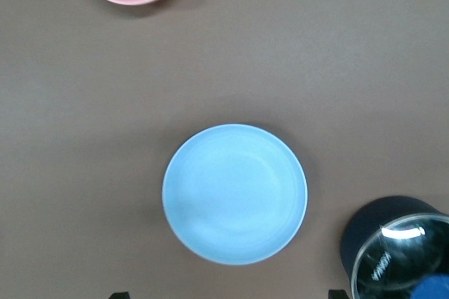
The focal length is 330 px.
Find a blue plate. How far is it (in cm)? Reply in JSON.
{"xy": [235, 187], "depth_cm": 47.5}
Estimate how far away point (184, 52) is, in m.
0.439
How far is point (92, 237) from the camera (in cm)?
50.5
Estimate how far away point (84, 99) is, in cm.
45.6
